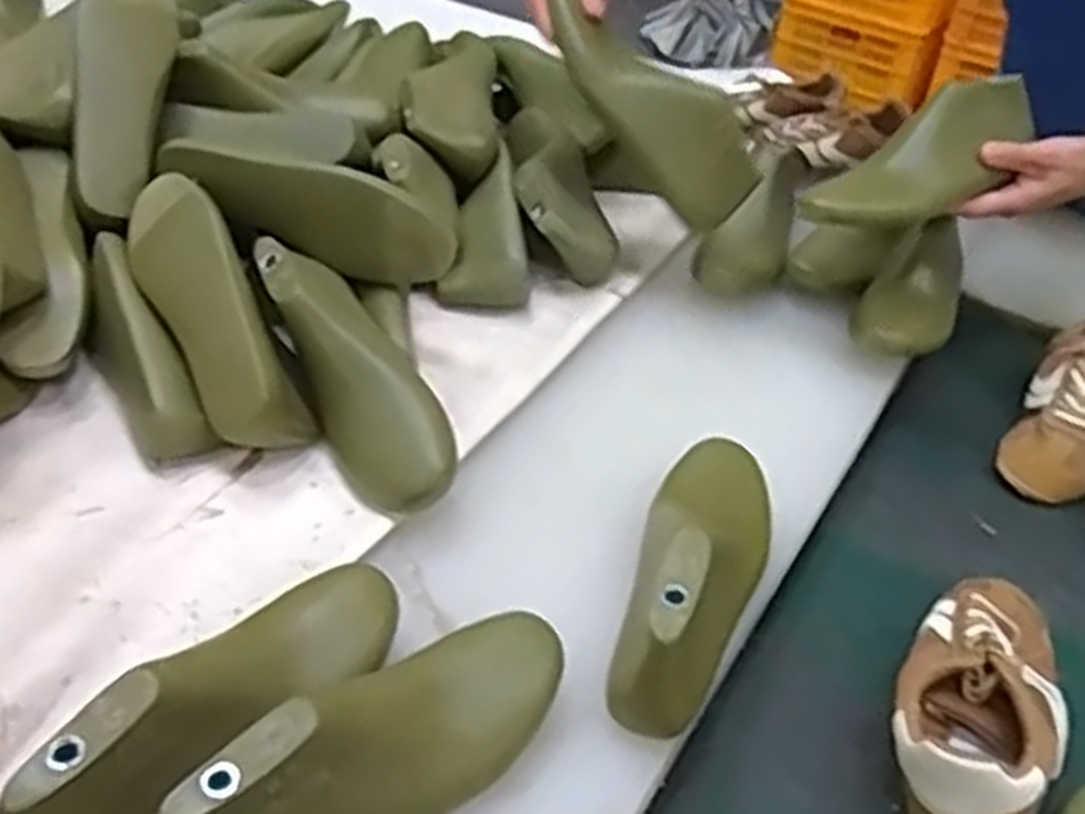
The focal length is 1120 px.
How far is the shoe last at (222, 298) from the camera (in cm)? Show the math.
Edges: (154, 178), (278, 448)
Real size ≈ 20.7 cm
Size in the image = √((278 - 154)² + (448 - 178)²) = 297 px
Distance from the camera = focal length · real size / size in the image = 1120 · 20.7 / 297 = 78.1 cm
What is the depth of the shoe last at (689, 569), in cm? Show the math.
Edges: (732, 440), (656, 737)
Real size ≈ 18.7 cm
Size in the image = √((732 - 656)² + (737 - 440)²) = 307 px
Distance from the camera = focal length · real size / size in the image = 1120 · 18.7 / 307 = 68.2 cm
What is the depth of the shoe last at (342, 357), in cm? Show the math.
Edges: (270, 237), (392, 512)
Real size ≈ 20.4 cm
Size in the image = √((392 - 270)² + (512 - 237)²) = 301 px
Distance from the camera = focal length · real size / size in the image = 1120 · 20.4 / 301 = 75.9 cm
